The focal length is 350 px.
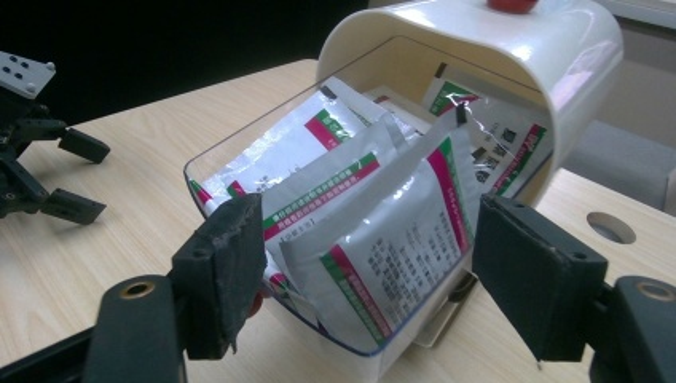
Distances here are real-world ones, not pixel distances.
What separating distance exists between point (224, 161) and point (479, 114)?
141mm

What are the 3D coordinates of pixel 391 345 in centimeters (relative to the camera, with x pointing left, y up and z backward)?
(-2.0, -5.6, -12.6)

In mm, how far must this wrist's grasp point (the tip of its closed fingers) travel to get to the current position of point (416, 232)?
22

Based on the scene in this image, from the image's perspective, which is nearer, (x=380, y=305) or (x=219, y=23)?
(x=380, y=305)

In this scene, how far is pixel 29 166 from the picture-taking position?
347 millimetres

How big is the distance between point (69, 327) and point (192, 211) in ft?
0.42

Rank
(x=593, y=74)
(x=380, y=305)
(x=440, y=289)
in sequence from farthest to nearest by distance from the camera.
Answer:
(x=593, y=74) > (x=440, y=289) > (x=380, y=305)

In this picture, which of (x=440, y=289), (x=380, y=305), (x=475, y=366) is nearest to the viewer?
(x=380, y=305)

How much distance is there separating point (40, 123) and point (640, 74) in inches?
64.51

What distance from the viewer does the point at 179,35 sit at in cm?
77.7

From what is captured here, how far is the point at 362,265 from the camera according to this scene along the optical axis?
0.353 ft

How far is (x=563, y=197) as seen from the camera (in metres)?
0.41

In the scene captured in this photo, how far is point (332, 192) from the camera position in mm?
136

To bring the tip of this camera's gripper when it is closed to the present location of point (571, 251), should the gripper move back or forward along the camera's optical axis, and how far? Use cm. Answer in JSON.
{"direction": "back", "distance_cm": 4.4}

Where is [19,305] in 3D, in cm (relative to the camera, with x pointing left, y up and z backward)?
(22.4, -8.1, -24.4)

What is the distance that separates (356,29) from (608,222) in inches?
15.06

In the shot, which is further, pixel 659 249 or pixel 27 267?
pixel 659 249

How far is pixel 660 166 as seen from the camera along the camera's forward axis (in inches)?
67.53

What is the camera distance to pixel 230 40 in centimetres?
88.4

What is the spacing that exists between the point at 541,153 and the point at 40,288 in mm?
347

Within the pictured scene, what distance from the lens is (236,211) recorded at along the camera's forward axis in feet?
0.28

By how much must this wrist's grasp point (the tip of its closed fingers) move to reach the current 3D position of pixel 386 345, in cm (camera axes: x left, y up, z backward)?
(-0.9, -4.8, -1.0)

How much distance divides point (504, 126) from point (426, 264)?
0.10 metres

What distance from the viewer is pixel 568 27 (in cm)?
16.5

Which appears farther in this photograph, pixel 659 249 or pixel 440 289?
pixel 659 249

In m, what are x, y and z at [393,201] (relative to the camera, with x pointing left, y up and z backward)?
(-0.018, -0.003, -0.111)

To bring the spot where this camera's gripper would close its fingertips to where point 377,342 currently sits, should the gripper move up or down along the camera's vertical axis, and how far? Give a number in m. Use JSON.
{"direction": "down", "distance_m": 0.046}
